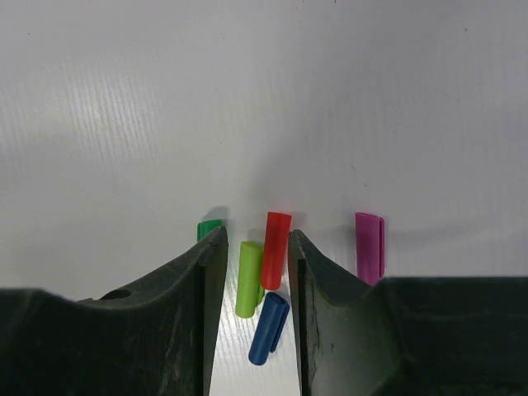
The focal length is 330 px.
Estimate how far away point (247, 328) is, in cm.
18.6
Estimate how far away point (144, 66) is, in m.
0.174
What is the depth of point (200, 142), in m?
0.175
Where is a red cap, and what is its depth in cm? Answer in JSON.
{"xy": [277, 226], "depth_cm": 16.4}
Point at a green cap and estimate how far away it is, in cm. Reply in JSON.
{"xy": [250, 293], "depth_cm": 17.6}
